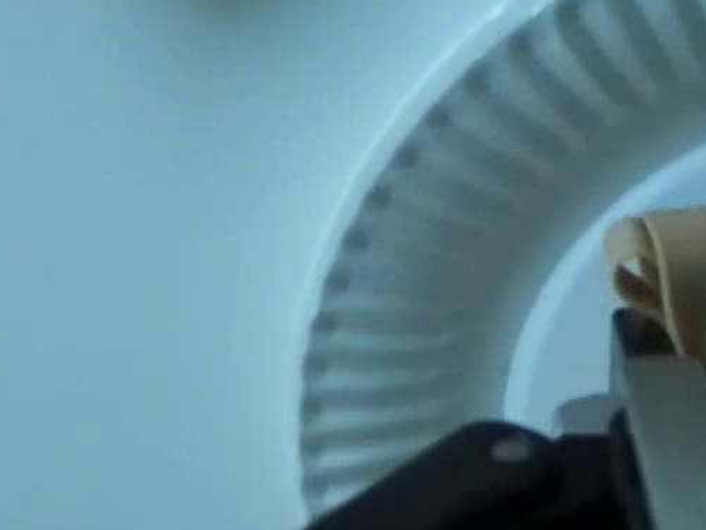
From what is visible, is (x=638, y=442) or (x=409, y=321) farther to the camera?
(x=409, y=321)

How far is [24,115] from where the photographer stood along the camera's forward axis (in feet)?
0.667

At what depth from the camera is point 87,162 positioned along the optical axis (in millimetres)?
205

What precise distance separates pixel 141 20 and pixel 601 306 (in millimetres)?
98

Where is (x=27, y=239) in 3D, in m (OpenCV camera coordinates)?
(-0.063, -0.005, 0.215)

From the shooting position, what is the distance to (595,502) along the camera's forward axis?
4.59 inches

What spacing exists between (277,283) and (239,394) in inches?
1.10

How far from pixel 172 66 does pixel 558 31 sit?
0.230 ft

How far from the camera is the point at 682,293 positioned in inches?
5.57

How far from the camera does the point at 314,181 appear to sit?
0.643 feet

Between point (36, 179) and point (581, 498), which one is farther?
point (36, 179)

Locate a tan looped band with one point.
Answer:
(705, 265)

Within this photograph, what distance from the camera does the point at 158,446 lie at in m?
0.230

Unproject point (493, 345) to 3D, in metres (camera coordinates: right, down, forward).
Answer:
(0.027, 0.016, 0.201)

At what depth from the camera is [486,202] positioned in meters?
0.187

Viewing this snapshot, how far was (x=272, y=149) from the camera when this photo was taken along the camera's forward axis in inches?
7.68

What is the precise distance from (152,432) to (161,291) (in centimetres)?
3.4

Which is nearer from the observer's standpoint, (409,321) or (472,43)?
(472,43)

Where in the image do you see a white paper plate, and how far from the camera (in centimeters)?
(416, 287), 19.5 centimeters
